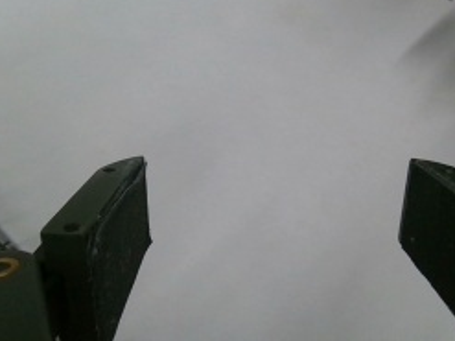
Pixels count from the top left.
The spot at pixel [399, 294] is 0.0 inches above the work surface.
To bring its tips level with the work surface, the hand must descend 3.9 inches.
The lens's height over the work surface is 8.0 inches.
